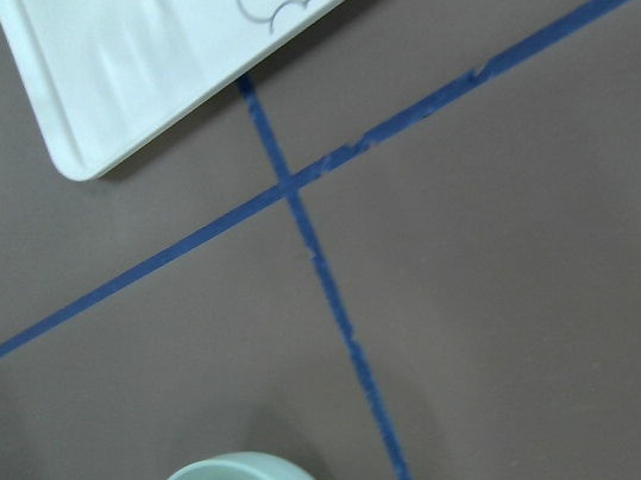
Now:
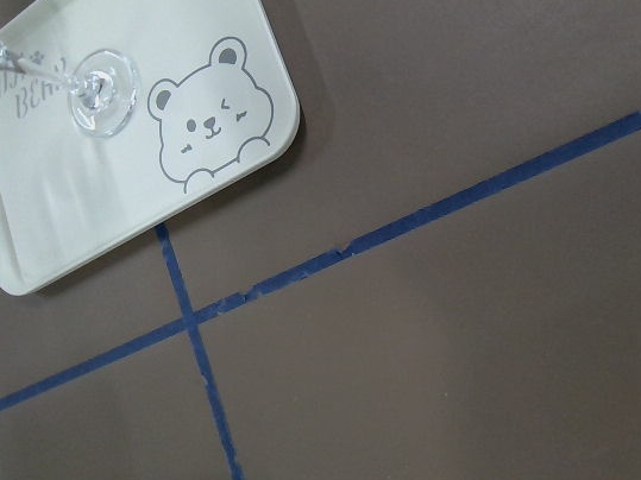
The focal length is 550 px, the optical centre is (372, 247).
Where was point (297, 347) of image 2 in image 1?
[425, 200]
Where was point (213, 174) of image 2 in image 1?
[306, 3]
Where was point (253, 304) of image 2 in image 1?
[366, 156]
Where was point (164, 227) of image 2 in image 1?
[249, 79]
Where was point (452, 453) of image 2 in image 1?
[634, 303]
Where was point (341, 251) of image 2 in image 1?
[476, 74]
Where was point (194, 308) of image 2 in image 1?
[292, 170]
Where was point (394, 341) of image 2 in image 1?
[551, 177]
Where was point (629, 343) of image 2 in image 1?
out of view
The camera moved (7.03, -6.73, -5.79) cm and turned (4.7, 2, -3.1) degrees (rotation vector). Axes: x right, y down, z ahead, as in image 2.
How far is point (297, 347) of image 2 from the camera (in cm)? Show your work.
In image 1: (425, 200)
Lens distortion: small
Corrected for the turn = (425, 200) rotated by (-4.7, -2, 3.1) degrees = (407, 248)
Parallax in x = 407 - 297 = 110 px
Pixels from centre = 407 - 372 = 35 px
Depth = (focal length * move right - pixels from centre * move ahead) / parallax = (550 * 7.03 - 35 * (-5.79)) / 110 = (3866.5 - (-202.65)) / 110 = 4069.15 / 110 = 37.0 cm
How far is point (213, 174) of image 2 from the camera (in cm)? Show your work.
In image 1: (306, 3)
Lens distortion: small
Corrected for the turn = (306, 3) rotated by (-4.7, -2, 3.1) degrees = (301, 51)
Parallax in y = 51 - 174 = -123 px
Pixels from centre = 51 - 247 = -196 px
Depth = (focal length * move down - pixels from centre * move ahead) / parallax = (550 * (-6.73) - (-196) * (-5.79)) / (-123) = (-3701.5 - 1134.84) / (-123) = -4836.34 / (-123) = 39.3 cm
